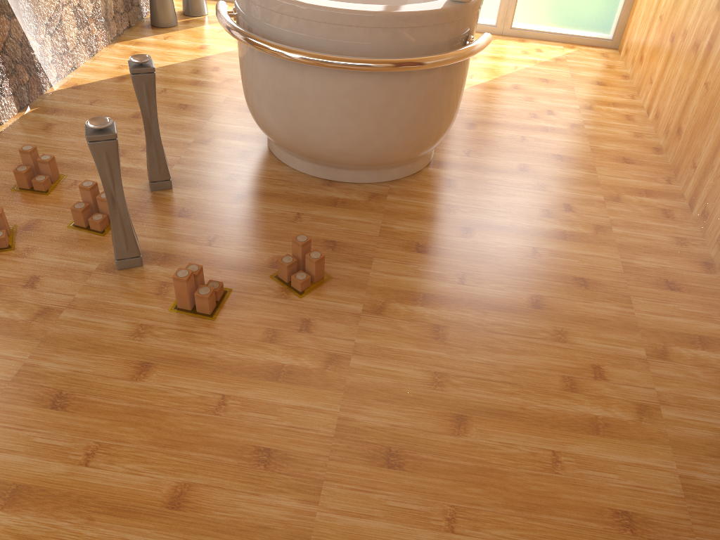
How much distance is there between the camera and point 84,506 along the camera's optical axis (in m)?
1.34

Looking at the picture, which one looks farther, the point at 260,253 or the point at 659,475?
the point at 260,253

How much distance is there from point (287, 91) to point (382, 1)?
1598 mm

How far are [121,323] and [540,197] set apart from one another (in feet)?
5.19

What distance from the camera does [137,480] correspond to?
1395 millimetres

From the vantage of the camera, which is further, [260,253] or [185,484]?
[260,253]

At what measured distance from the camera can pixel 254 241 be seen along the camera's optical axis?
2083 mm

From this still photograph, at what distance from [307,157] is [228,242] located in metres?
0.47

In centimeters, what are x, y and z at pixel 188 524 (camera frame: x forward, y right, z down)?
(132, -37, 54)

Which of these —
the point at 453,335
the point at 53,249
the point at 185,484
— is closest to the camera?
the point at 185,484

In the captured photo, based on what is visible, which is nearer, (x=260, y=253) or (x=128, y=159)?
(x=260, y=253)

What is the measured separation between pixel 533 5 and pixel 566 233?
2.08 metres

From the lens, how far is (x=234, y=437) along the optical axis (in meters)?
1.50

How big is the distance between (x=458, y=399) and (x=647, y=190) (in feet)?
4.64

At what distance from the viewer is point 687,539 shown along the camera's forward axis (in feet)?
4.51

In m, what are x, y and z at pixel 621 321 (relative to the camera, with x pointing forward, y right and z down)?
(1.90, 0.80, 0.16)

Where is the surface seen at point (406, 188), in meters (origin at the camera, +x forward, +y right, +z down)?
(2.40, 0.18, -0.31)

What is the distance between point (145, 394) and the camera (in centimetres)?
157

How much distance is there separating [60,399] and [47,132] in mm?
1429

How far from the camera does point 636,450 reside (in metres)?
1.55

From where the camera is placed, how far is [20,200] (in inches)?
85.4

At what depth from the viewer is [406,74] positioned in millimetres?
1995

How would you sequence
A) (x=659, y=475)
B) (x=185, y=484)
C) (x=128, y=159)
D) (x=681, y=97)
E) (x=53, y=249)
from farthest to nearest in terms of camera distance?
(x=681, y=97), (x=128, y=159), (x=53, y=249), (x=659, y=475), (x=185, y=484)
